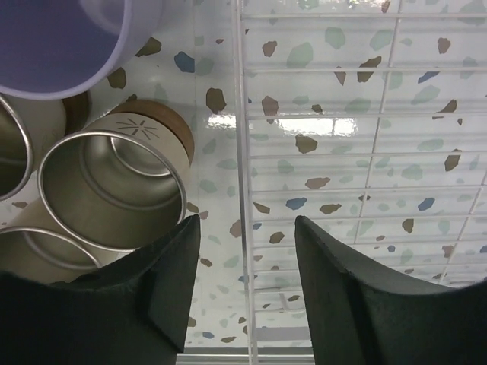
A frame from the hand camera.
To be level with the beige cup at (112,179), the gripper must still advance 0.057 meters.
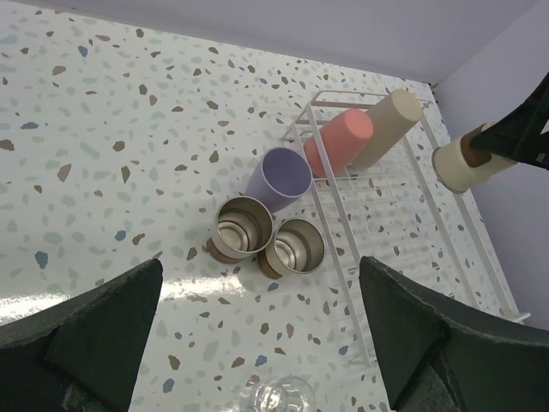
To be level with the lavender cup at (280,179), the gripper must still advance 0.294 meters.
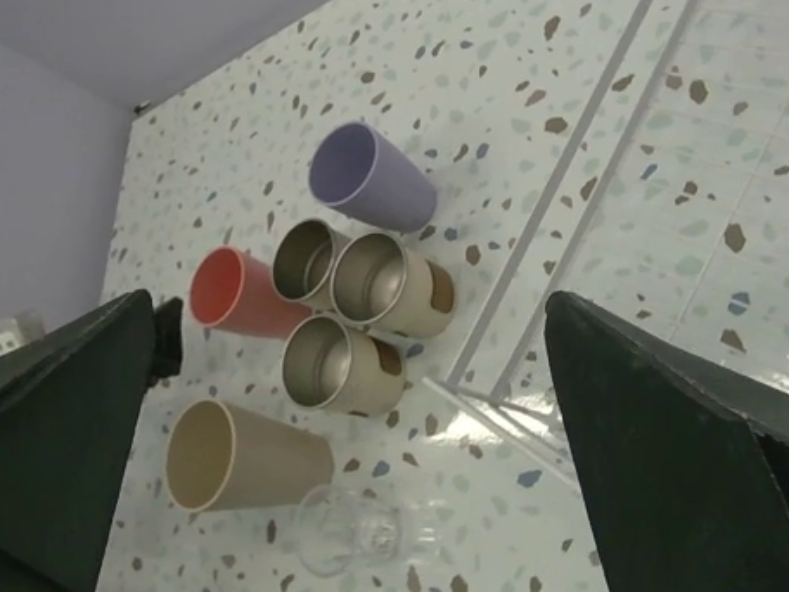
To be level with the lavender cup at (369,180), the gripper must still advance 0.297 meters.
